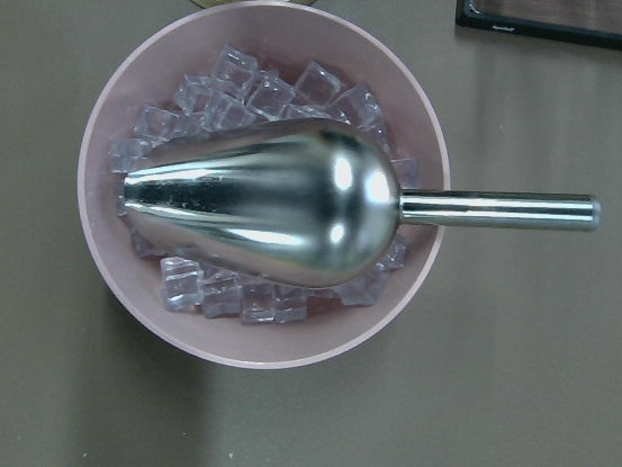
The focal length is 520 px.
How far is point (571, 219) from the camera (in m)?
0.256
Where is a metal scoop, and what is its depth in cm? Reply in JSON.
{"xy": [293, 201], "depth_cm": 26.8}
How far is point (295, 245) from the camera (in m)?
0.272
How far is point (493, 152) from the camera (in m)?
0.389
